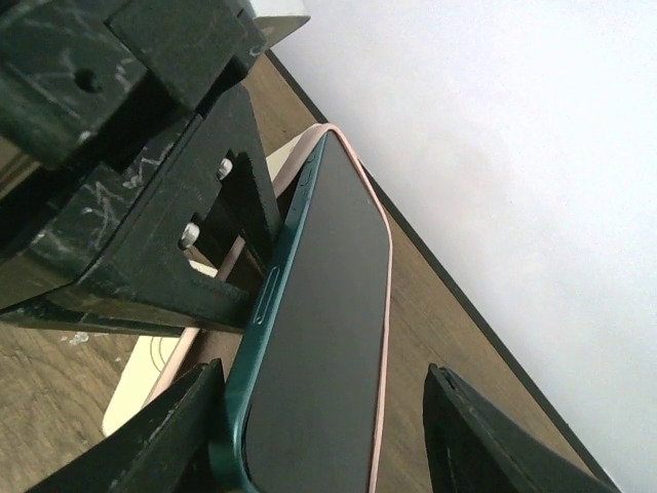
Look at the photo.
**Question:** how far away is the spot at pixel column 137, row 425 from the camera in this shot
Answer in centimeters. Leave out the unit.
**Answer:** 6.6

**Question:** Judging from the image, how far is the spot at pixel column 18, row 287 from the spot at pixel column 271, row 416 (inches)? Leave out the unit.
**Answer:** 2.2

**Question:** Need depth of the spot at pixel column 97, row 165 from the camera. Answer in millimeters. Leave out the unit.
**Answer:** 65

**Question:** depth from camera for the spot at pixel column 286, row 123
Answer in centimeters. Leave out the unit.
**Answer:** 52.8

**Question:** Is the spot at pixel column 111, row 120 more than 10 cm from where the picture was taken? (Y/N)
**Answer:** N

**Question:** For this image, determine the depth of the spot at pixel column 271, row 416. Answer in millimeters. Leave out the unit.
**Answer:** 86

